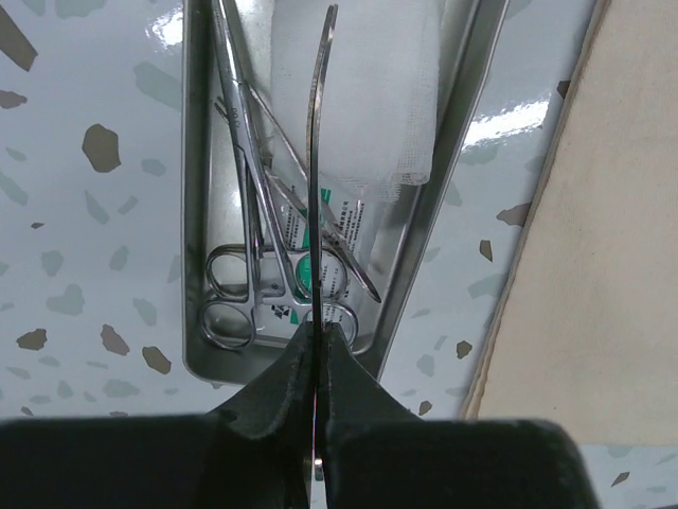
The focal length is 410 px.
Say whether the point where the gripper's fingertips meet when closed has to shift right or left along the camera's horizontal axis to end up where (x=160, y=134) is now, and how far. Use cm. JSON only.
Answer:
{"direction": "left", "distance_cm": 6.2}

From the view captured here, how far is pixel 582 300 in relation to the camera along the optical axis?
198 mm

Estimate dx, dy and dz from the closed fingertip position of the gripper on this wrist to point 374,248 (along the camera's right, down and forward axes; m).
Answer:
(0.021, -0.028, 0.035)

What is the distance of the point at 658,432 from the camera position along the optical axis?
0.26 m

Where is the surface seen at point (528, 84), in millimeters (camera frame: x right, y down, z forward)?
(67, -63, 150)

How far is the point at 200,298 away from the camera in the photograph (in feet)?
0.62

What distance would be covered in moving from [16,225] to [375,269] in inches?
6.12

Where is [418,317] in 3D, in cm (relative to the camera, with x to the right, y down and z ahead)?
(3.6, 3.0, 20.6)

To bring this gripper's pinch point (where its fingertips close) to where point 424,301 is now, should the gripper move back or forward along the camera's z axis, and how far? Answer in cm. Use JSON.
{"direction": "forward", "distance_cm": 5.2}

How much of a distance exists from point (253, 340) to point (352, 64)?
0.14m

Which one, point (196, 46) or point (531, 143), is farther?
point (531, 143)

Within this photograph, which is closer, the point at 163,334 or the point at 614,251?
the point at 614,251

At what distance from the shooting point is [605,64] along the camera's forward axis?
0.473 feet

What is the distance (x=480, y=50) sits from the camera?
0.467 ft

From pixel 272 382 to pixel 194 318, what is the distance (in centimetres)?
10.7

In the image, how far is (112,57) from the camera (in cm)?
14.2

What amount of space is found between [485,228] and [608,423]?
0.546 feet

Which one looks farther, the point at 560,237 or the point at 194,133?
the point at 560,237

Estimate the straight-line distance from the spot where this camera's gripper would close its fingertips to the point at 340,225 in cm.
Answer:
4.6

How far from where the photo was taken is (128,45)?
0.459 ft

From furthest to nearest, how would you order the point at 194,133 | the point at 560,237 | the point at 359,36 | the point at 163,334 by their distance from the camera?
the point at 163,334 > the point at 560,237 > the point at 194,133 > the point at 359,36

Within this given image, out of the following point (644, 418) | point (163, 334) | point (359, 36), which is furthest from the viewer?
point (644, 418)

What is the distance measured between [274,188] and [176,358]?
0.11 metres

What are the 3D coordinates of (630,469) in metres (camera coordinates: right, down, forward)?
(0.196, 0.145, 0.281)

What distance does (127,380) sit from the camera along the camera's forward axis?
0.731 feet

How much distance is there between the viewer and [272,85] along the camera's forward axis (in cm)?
13.6

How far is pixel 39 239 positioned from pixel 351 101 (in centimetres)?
14.7
